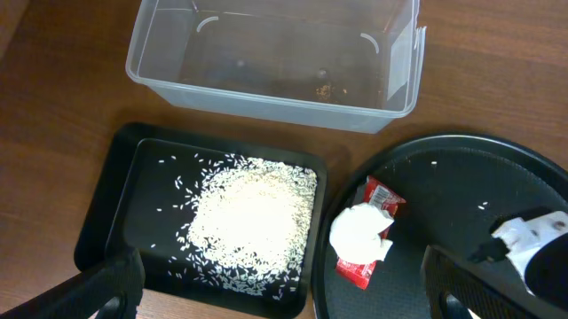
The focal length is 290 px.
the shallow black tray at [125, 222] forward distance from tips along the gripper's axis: 0.227 meters
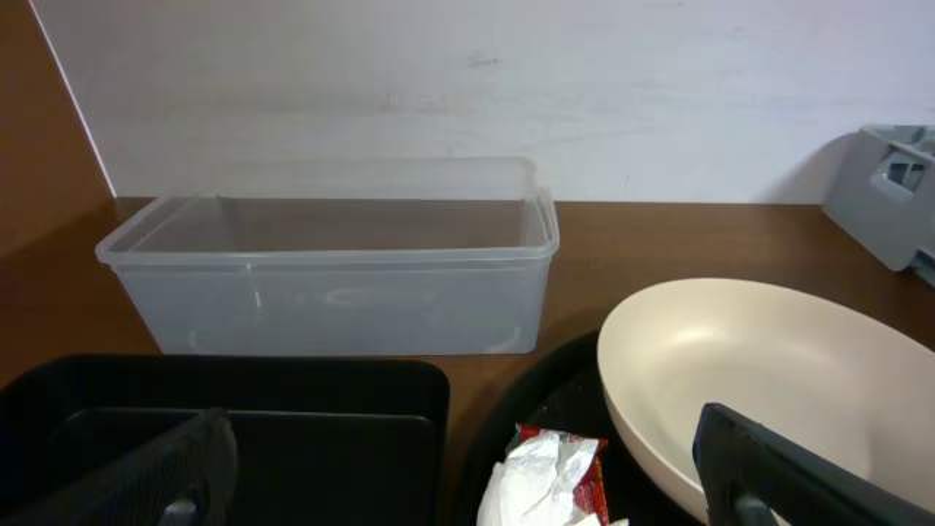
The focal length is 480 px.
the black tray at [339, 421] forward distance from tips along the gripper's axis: 0.158 meters
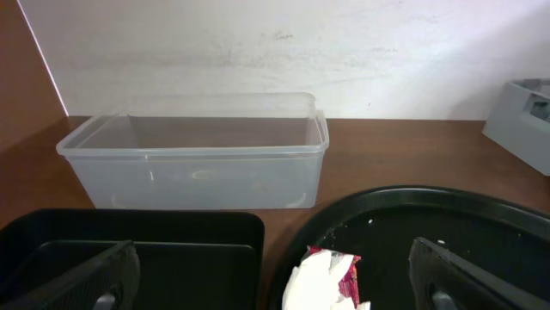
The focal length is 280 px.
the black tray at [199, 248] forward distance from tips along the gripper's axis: 0.158 meters
